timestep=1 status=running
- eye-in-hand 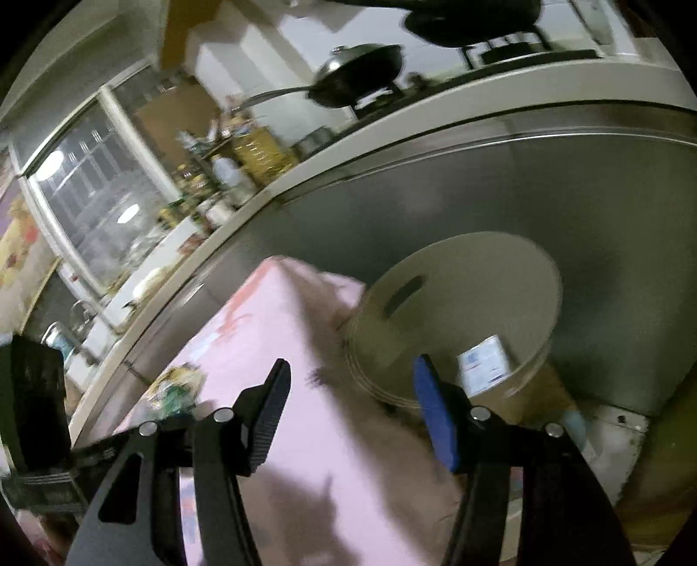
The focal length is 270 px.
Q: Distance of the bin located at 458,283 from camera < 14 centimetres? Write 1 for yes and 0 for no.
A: 0
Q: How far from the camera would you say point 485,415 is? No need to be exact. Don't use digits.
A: Seven centimetres.
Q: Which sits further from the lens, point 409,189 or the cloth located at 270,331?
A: Point 409,189.
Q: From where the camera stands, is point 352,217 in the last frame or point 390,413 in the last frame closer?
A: Point 390,413 in the last frame.
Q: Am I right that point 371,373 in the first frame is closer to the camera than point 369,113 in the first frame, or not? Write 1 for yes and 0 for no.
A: 1
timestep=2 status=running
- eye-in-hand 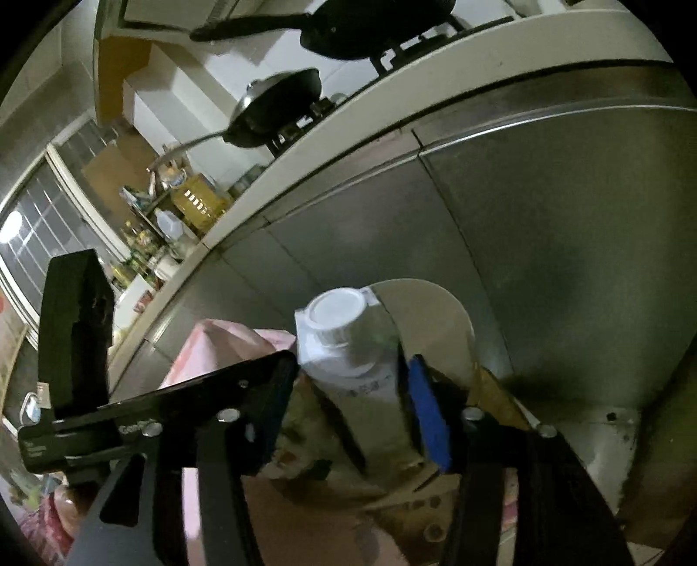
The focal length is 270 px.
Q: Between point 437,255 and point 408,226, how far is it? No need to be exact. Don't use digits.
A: Five centimetres.
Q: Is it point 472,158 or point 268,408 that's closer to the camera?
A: Point 268,408.
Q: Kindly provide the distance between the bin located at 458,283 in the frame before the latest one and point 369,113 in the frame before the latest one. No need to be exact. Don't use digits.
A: Fifty-five centimetres.
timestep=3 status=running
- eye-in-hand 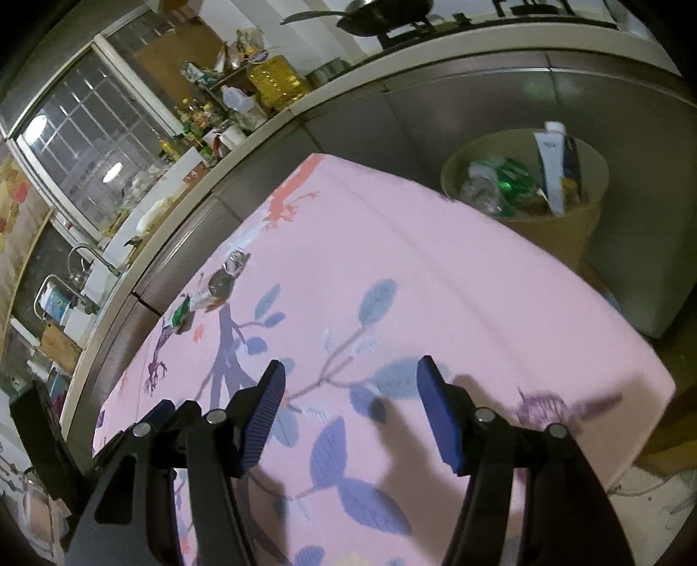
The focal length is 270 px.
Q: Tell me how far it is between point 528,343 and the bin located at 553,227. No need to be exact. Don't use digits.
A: Thirteen centimetres.
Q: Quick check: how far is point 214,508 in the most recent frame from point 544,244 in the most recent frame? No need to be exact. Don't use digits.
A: Twenty-eight centimetres.
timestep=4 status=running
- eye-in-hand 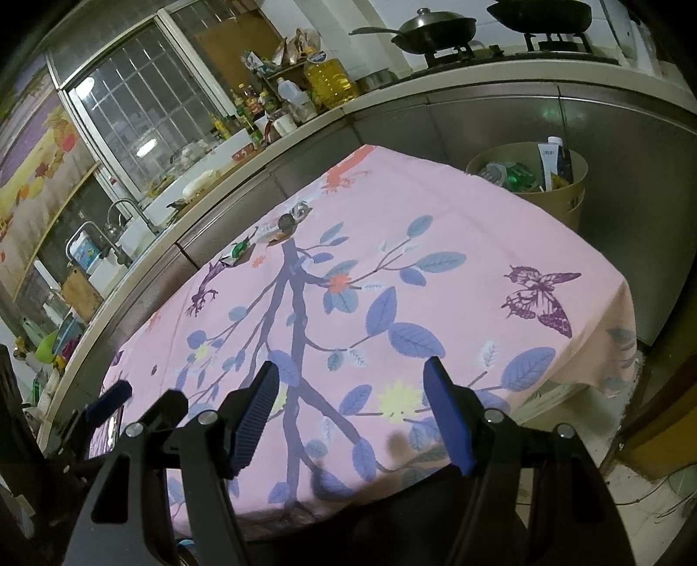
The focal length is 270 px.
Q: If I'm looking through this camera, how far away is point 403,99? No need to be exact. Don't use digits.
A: Sixty-one centimetres.
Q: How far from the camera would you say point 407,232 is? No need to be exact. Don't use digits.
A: Twenty-nine centimetres.
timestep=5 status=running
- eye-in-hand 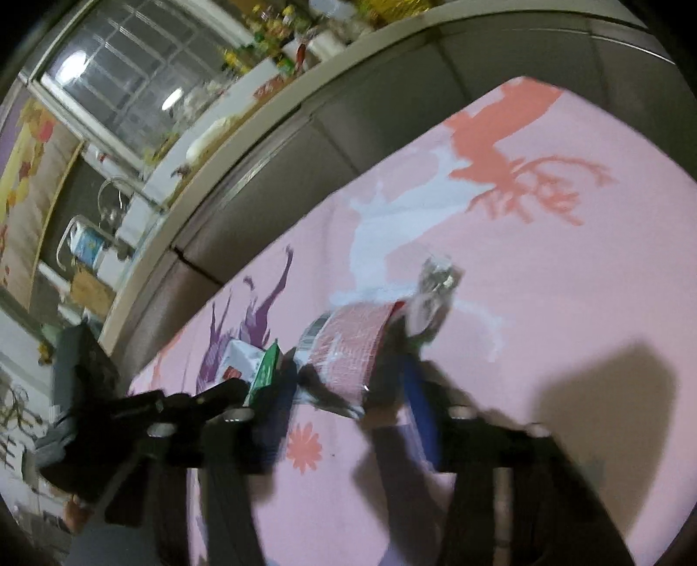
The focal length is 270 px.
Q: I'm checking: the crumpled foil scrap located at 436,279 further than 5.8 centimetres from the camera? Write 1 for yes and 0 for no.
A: 1
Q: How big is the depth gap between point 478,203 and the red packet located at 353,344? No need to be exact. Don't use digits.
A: Four centimetres.
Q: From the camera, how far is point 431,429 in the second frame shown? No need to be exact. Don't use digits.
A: Eight centimetres.
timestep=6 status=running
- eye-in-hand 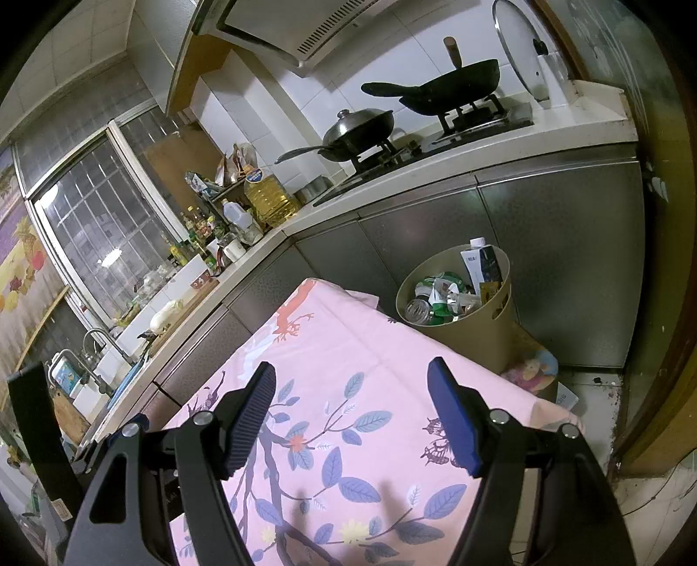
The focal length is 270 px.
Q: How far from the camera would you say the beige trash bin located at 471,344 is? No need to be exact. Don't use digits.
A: Thirty-eight centimetres.
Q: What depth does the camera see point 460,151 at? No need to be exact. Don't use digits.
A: Forty-four centimetres.
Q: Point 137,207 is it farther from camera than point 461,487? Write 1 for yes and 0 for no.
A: 1
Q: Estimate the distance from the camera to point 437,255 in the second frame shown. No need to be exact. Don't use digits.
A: Thirty-three centimetres.
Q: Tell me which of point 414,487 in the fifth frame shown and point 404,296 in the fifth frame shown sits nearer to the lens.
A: Point 414,487 in the fifth frame shown.
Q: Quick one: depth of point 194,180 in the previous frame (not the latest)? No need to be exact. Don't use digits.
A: Forty centimetres.
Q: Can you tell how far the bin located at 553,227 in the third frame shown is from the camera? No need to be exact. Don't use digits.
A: Eighteen centimetres.
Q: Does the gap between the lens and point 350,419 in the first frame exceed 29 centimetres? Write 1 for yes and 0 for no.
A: 0
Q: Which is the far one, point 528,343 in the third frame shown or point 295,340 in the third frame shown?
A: Point 295,340 in the third frame shown.
